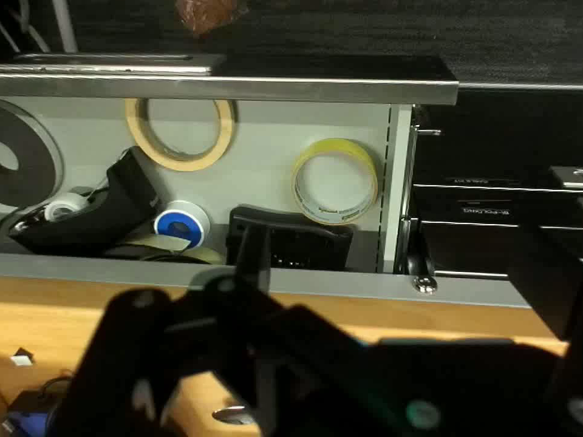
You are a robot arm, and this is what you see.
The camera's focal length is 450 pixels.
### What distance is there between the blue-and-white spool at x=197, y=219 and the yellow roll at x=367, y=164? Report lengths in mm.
198 millimetres

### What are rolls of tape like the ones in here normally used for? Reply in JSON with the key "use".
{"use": "sticking, sealing or masking things"}

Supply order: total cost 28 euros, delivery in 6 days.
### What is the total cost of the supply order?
The total cost is 28 euros.

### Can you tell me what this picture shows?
An open drawer seen from above holds several rolls of tape and some black items, with dark robot or gripper parts blurred in the foreground.

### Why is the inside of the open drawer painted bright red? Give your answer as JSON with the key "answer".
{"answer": "The inside of the open drawer isn't bright red; it is a pale grey or off-white."}

